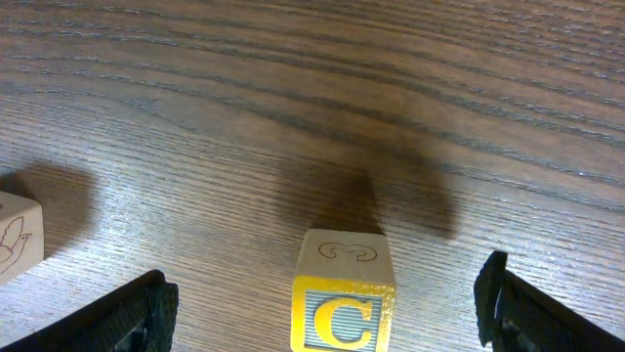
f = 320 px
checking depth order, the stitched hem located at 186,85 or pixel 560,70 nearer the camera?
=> I can't spot any stitched hem.
What's the z-distance of pixel 392,23 from the camera? Report lengths in m. Round it.
=> The depth is 0.09m.
Point to the table.
=> 292,88
Is it more than 0.3m from the camera to pixel 205,290? True or false?
=> False.
